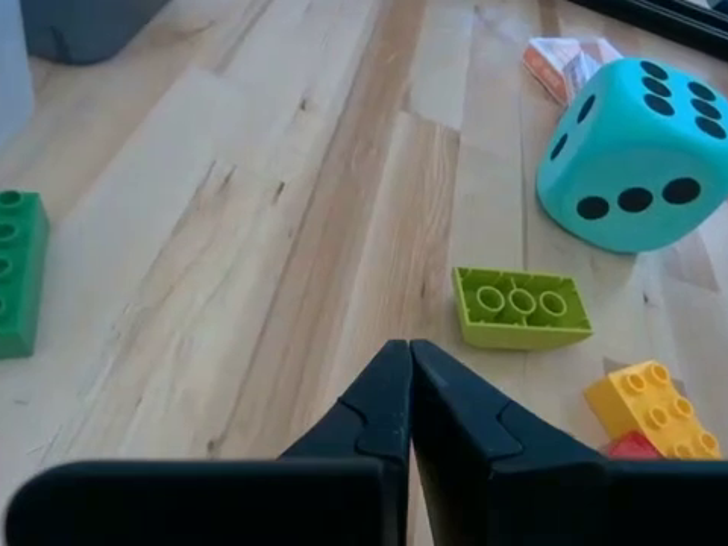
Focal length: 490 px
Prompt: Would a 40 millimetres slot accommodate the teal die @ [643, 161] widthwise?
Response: no

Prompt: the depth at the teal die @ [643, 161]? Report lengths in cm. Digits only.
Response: 24.5

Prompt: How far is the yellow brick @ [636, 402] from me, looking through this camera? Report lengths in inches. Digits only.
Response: 8.3

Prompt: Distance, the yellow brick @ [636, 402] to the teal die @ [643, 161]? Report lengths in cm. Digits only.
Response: 12.0

